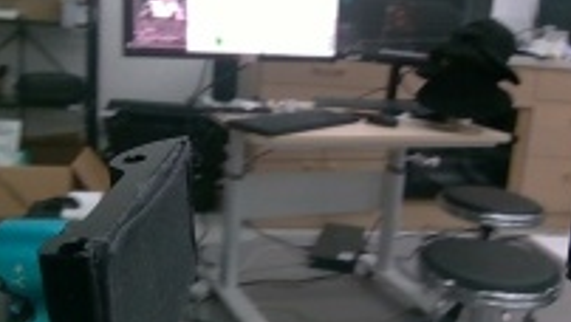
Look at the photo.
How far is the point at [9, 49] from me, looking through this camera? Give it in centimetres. 308.2cm
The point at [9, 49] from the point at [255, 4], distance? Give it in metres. 1.839m
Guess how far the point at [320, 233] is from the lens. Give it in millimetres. 2645mm
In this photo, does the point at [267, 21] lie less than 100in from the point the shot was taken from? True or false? true
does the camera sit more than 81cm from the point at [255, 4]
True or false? true
